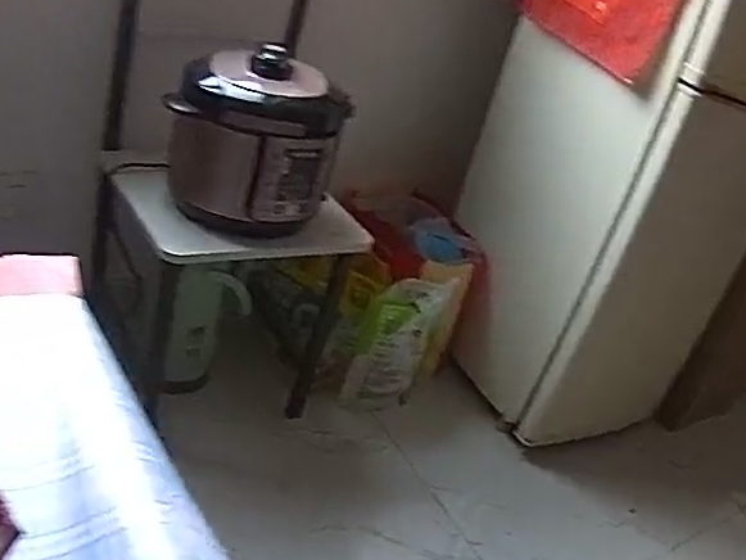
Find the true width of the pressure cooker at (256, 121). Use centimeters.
26.2
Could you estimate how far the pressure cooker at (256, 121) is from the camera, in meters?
1.107
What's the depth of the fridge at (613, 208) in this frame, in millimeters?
1323
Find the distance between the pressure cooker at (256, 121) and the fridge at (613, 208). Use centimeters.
68.4
